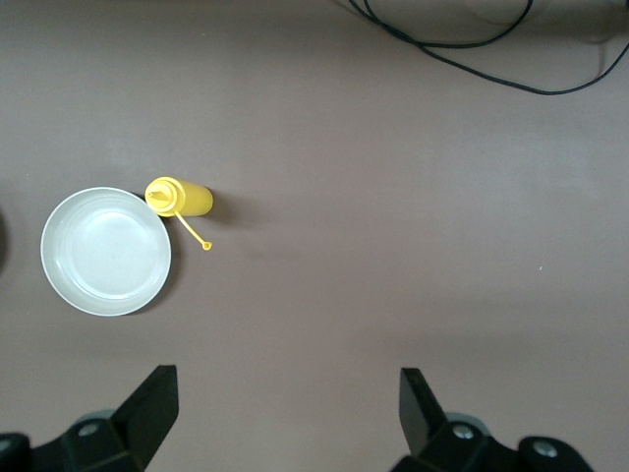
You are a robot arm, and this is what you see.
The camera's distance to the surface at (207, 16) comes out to 57.4 centimetres.
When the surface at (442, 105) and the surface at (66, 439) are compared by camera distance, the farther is the surface at (442, 105).
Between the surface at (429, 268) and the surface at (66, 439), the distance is 55.5 centimetres.
